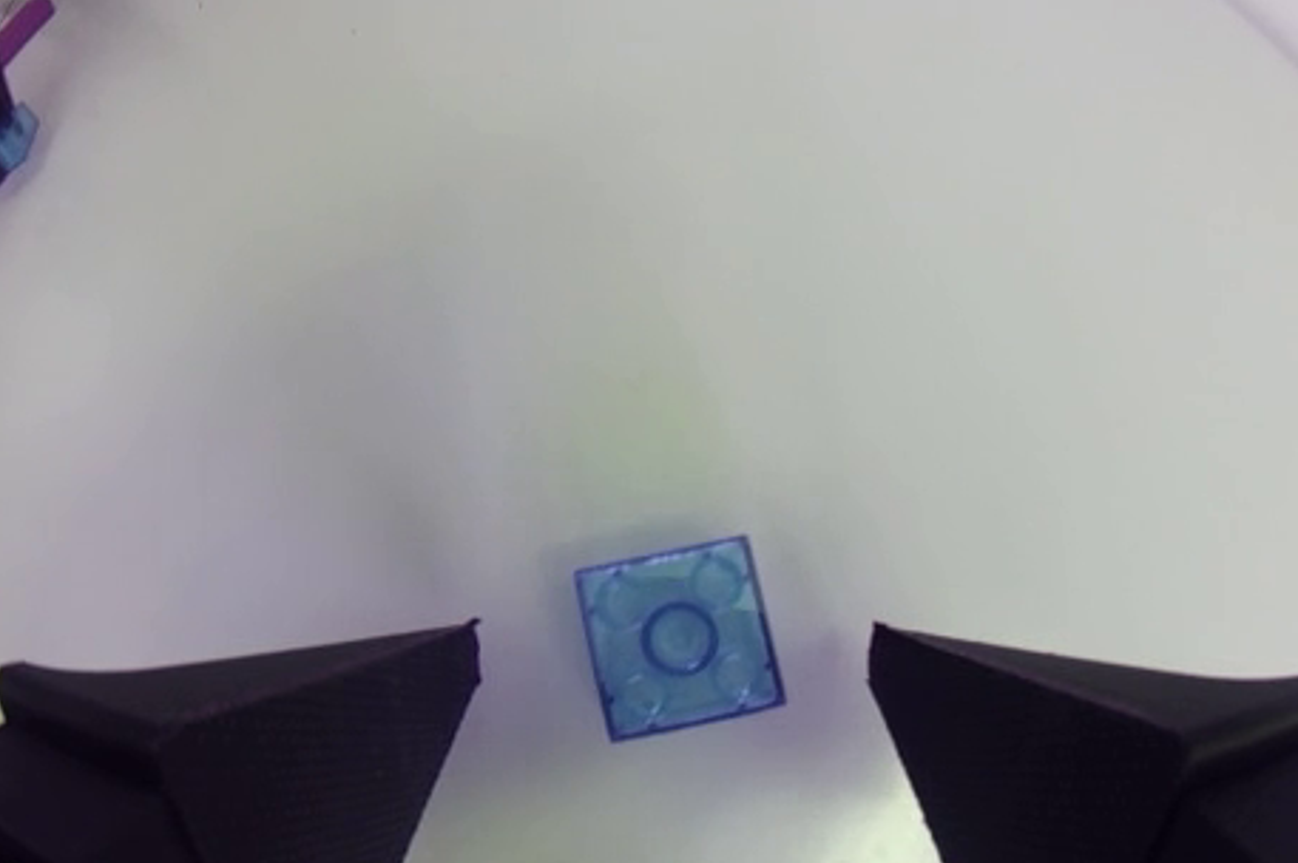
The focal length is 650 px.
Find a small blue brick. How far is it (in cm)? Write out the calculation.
Pixel: (671, 606)
Edges: (590, 657), (765, 619)
Span in pixels = √((765 − 590)² + (657 − 619)²) = 179 px
True span ≈ 3.0 cm
Depth = focal length × true span ÷ span in pixels = 650 × 3.0 ÷ 179 = 10.9 cm
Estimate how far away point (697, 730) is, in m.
0.121
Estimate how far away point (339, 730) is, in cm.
6.6
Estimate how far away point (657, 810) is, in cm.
11.7
